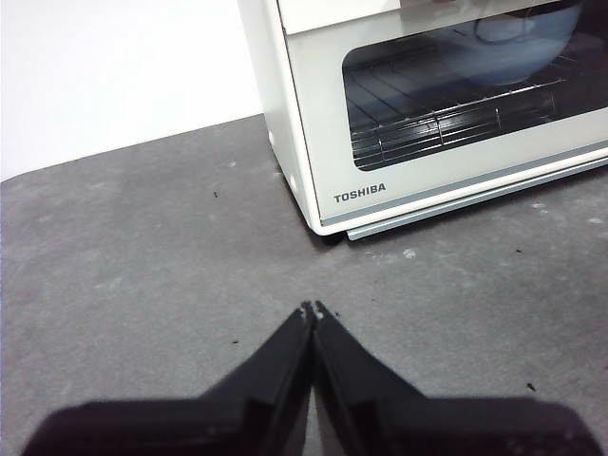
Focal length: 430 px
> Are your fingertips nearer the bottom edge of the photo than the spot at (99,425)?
no
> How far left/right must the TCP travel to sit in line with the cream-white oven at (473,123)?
12.2 centimetres right
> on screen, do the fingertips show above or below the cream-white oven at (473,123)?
below
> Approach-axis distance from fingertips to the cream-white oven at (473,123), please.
23.1 centimetres
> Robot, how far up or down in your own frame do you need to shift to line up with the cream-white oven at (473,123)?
3.0 centimetres up
